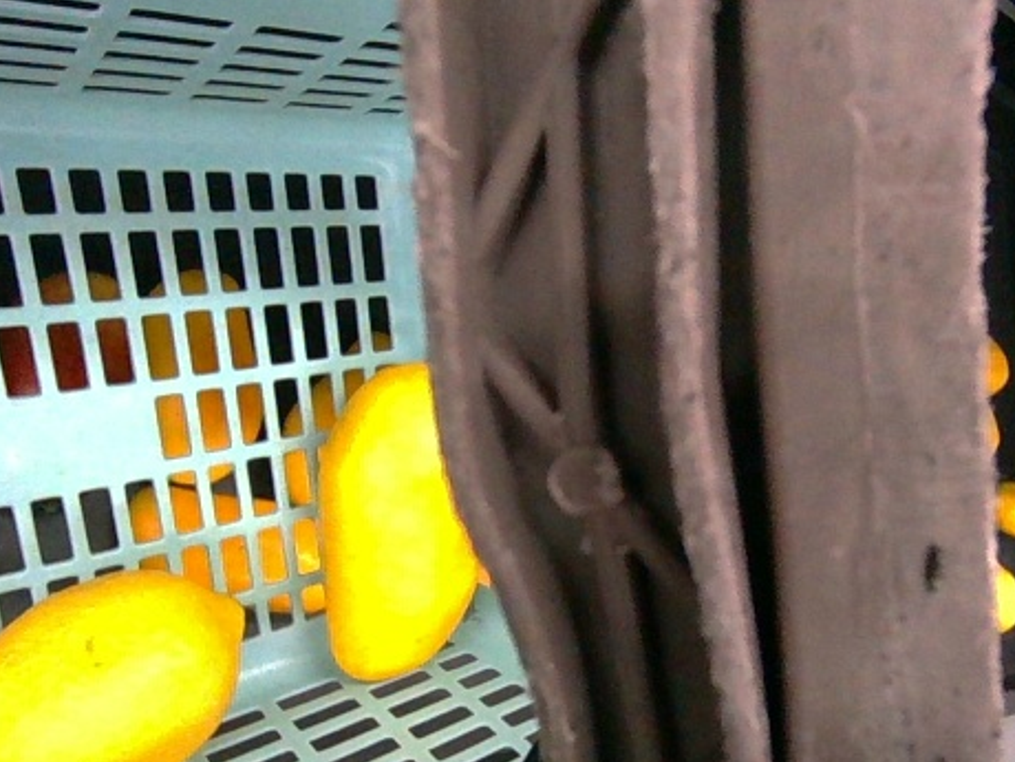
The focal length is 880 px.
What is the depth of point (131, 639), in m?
0.26
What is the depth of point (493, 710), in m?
0.31
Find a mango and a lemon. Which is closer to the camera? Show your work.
Mango: at (396, 522), depth ≈ 30.6 cm
Lemon: at (87, 688), depth ≈ 25.0 cm
Compare the depths: 25.0 < 30.6
Closer to the camera: lemon
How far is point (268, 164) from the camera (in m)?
0.31
